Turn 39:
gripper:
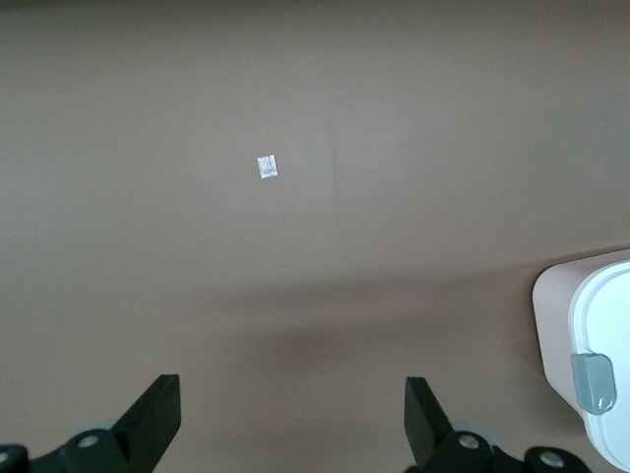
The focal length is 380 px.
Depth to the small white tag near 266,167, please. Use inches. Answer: 20.7
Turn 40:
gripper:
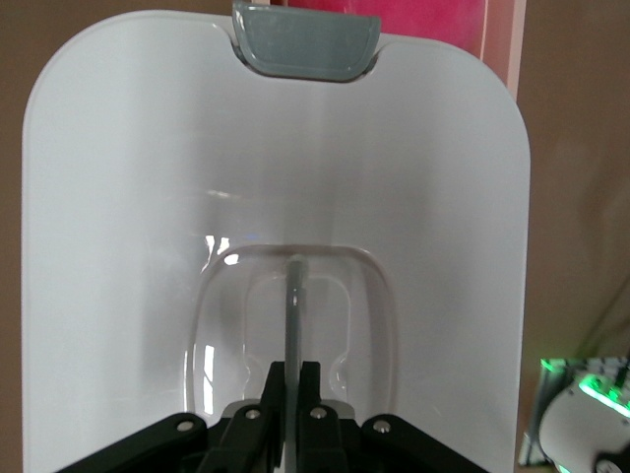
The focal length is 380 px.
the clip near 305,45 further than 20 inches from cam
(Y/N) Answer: N
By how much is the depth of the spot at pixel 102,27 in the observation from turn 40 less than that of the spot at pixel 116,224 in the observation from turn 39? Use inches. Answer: 14.9
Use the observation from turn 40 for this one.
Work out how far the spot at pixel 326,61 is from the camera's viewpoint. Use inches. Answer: 6.7
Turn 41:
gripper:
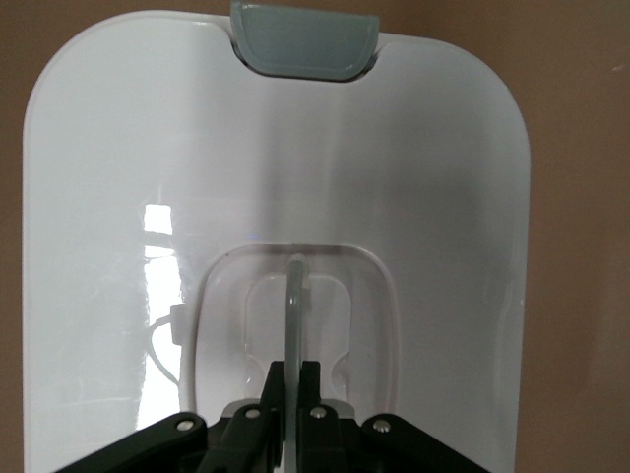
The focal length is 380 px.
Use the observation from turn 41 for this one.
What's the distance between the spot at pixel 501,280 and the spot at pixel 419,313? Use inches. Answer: 2.2
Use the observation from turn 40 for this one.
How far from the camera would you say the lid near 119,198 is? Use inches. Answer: 6.9
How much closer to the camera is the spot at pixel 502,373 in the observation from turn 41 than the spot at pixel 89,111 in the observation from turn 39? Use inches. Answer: 11.1
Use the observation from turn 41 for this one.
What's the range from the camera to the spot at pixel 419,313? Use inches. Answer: 9.0
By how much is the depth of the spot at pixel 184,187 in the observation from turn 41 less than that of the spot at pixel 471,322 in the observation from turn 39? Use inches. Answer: 13.4
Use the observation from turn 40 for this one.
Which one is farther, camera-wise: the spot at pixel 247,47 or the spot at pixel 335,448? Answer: spot at pixel 247,47
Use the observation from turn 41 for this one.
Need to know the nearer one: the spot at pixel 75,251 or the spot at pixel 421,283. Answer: spot at pixel 75,251
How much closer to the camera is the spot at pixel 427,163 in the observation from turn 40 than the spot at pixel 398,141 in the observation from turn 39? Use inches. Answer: 12.9
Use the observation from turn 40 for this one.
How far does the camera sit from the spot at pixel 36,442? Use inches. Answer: 6.4
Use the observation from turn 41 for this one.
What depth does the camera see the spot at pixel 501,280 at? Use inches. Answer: 9.2
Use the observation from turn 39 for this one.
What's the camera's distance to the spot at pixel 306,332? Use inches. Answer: 21.8
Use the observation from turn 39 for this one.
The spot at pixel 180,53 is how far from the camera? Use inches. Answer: 20.1
